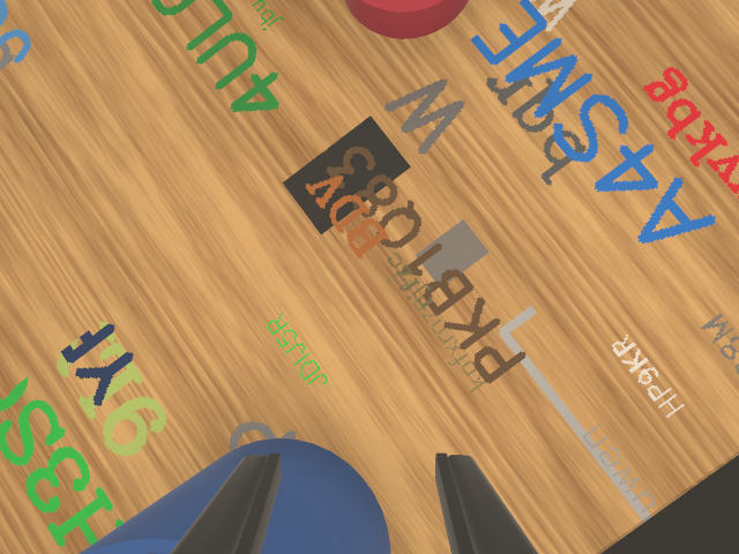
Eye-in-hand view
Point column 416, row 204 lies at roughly 209 millimetres from the camera.
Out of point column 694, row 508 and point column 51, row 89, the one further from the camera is point column 694, row 508.
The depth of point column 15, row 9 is 234 millimetres.
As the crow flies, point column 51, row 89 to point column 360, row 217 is 148 millimetres.
